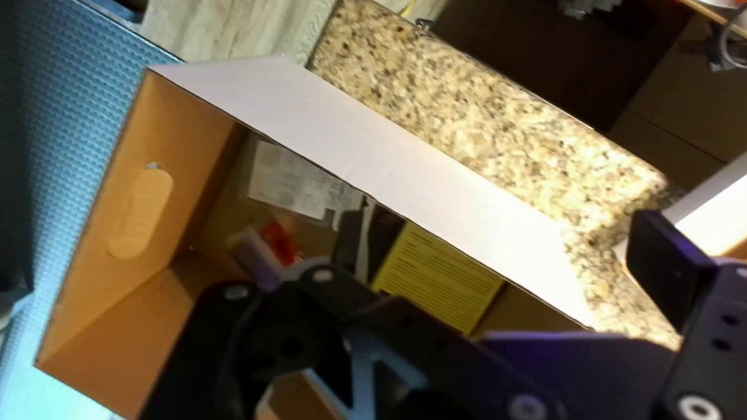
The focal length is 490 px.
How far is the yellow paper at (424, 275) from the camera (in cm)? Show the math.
True span ≈ 14.0 cm
Opposite edges: (388, 253), (485, 311)
Span in pixels = √((485 - 388)² + (311 - 253)²) = 113 px
Distance = focal length × true span / span in pixels = 490 × 14.0 / 113 = 60.7 cm
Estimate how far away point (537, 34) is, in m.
1.349
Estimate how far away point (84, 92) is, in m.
1.591
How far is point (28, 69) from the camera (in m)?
1.588
